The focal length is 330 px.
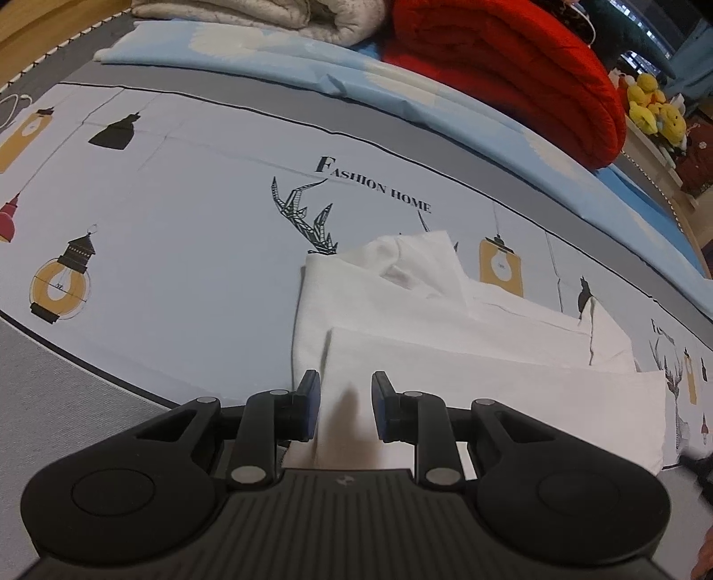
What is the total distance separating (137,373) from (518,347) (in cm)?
32.4

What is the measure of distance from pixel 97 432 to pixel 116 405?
0.081ft

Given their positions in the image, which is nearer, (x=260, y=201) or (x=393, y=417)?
(x=393, y=417)

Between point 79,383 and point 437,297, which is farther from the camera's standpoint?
point 437,297

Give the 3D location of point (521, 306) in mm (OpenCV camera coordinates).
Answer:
(180, 10, 314)

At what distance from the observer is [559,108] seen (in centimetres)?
47.2

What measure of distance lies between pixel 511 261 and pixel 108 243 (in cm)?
40.1

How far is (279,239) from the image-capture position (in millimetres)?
266

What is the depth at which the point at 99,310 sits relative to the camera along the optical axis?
0.637 feet

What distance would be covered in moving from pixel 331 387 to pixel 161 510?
0.509ft

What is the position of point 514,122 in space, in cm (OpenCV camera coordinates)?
(30.3, -32.2, 49.1)

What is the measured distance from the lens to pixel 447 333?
258 millimetres

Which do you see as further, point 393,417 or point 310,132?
point 310,132

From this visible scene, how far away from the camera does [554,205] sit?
1.450 feet

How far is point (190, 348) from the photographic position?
0.678 ft

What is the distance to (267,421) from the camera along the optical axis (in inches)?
3.30

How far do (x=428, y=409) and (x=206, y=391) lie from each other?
0.16m

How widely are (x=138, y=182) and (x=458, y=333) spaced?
31.9cm

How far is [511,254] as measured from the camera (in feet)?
1.14

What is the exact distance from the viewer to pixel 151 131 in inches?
11.13

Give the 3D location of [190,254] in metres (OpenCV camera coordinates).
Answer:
(-0.126, -0.034, 0.237)

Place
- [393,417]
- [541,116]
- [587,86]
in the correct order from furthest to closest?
[541,116] → [587,86] → [393,417]

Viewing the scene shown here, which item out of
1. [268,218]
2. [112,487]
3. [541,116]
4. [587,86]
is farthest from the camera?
[541,116]
